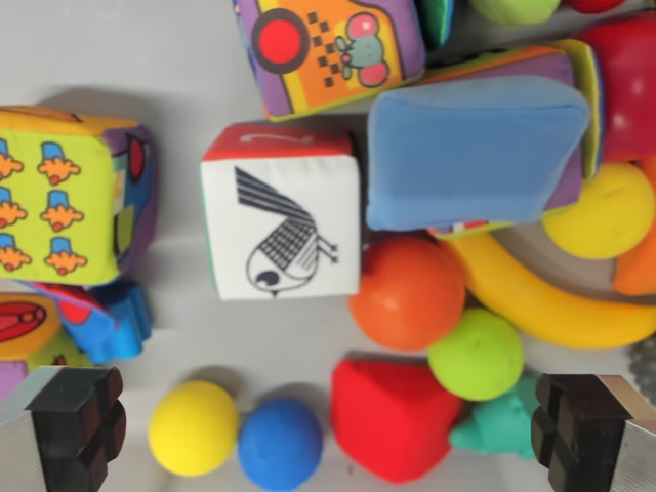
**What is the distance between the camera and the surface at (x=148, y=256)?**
Roughly 35.1 centimetres from the viewpoint.

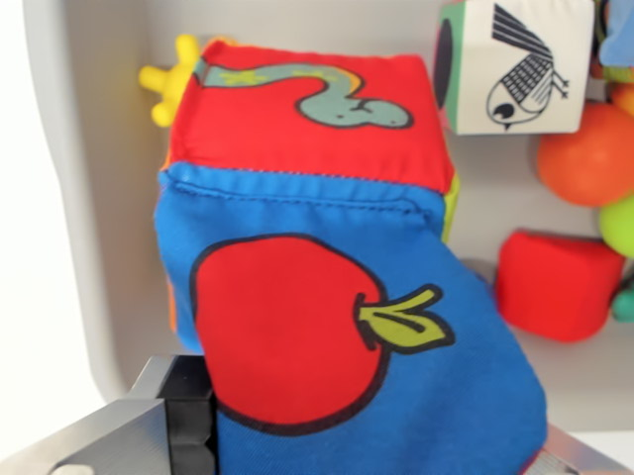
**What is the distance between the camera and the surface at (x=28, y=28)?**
Roughly 27.6 centimetres from the viewpoint.

